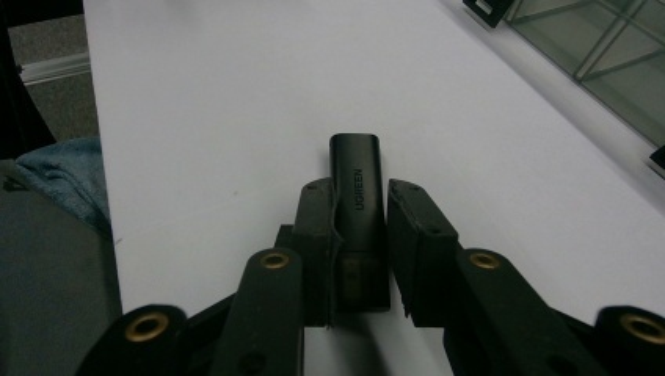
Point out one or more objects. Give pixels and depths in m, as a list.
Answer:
- black adapter [356, 188]: 0.095 m

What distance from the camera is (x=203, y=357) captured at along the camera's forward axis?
6.2 cm

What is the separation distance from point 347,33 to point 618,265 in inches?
5.90

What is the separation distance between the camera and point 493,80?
159 mm

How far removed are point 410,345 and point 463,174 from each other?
0.066m

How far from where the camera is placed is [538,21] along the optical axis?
0.163m

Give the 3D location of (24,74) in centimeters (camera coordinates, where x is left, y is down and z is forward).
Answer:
(88.3, -32.5, 97.3)

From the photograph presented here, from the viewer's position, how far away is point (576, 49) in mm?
152

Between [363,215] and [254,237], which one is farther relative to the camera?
[254,237]

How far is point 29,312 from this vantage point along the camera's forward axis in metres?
0.155

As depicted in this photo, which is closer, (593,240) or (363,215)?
(363,215)

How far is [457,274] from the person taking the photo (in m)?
0.068

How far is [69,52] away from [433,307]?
132.5 centimetres

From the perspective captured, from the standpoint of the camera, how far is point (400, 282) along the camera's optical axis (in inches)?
3.13

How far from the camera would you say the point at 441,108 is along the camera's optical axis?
5.79 inches

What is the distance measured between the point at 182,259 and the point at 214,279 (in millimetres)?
13

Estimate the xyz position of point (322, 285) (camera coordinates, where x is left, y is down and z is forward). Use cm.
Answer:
(0.2, 2.1, 7.2)

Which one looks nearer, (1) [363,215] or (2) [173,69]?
(1) [363,215]
